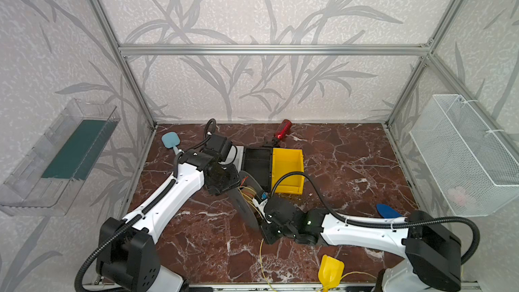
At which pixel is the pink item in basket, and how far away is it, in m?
(458, 194), 0.744 m
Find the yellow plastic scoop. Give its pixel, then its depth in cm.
(330, 269), 80.4 cm
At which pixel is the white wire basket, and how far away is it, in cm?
(478, 169), 63.3 cm
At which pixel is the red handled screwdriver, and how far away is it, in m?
(285, 127), 1.183 m
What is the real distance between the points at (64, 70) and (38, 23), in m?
0.129
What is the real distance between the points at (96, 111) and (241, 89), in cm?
57.0
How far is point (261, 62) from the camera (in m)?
1.035
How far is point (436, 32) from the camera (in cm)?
91.8
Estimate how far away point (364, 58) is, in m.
1.029
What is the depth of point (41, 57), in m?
0.653
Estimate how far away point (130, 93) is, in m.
1.092
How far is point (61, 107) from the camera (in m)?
0.721
